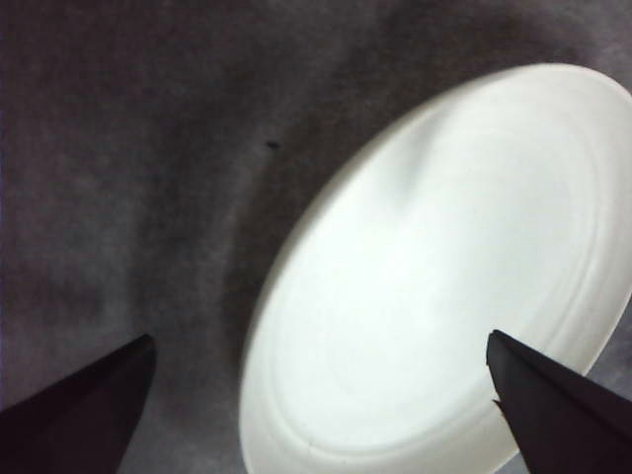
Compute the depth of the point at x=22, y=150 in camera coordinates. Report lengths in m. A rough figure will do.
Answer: 0.11 metres or so.
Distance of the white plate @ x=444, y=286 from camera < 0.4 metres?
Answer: yes
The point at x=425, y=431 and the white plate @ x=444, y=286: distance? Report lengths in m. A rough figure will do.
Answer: 0.09 metres or so.
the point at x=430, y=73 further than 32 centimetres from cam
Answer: no
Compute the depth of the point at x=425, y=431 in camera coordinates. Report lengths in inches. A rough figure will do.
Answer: Estimated at 9 inches.
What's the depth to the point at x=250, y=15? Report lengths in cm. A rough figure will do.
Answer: About 12 centimetres.
